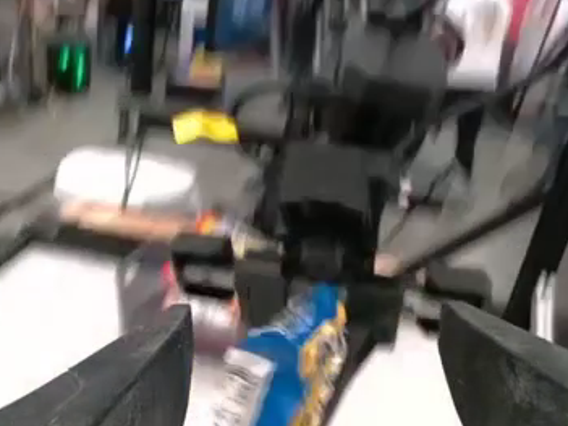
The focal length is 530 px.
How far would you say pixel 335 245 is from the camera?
295 millimetres

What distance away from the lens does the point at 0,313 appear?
0.62 meters

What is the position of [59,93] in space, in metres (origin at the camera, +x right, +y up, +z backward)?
(-2.098, 1.114, -4.882)

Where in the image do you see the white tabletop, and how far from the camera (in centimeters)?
(21,326), 60.9 centimeters

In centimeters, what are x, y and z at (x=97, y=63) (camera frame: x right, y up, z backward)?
(-187.0, 149.2, -527.9)

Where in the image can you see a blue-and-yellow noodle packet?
[282, 407]

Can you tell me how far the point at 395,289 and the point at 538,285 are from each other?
1.675 feet

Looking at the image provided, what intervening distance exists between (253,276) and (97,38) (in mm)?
5439

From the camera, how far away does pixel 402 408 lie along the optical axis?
23.17 inches

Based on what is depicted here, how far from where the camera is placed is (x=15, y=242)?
756 mm

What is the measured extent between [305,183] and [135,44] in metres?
0.96

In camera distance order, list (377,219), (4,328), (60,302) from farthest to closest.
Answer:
1. (60,302)
2. (4,328)
3. (377,219)

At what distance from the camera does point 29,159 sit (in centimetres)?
341.3

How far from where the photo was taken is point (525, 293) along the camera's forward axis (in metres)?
0.72

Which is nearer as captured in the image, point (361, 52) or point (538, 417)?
point (538, 417)

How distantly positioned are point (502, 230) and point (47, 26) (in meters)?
4.79

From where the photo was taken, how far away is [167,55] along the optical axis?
3.749 ft

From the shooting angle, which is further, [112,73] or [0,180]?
[112,73]

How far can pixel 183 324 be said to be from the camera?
0.302ft
